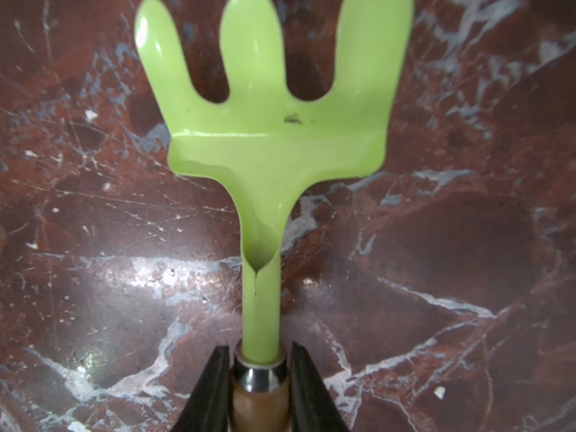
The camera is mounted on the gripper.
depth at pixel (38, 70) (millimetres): 76
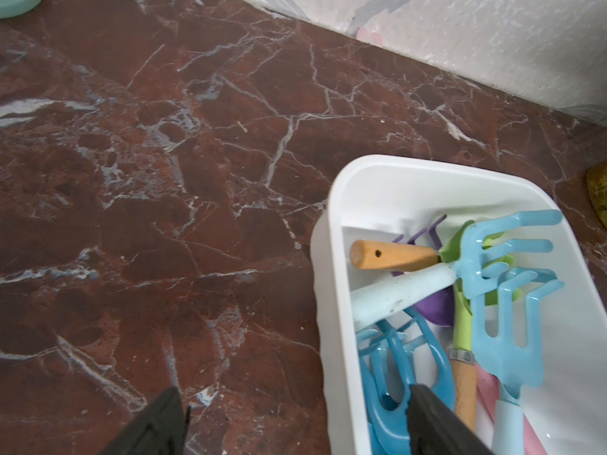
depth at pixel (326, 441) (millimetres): 195
